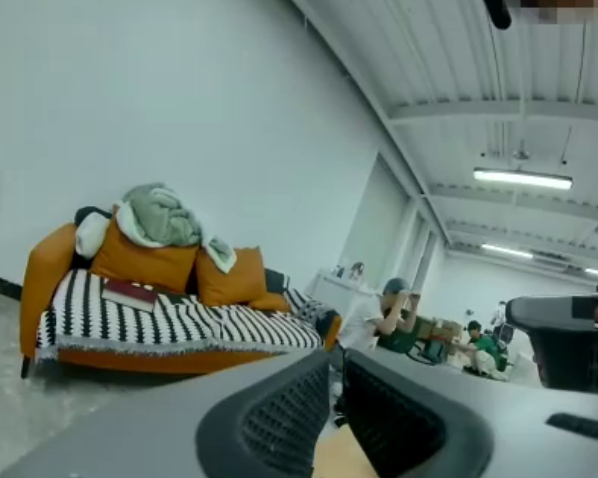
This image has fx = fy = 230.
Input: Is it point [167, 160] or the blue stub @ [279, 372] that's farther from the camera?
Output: no blue stub in this image
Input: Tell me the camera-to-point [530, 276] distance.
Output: roughly 4.02 m
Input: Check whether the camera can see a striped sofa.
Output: yep
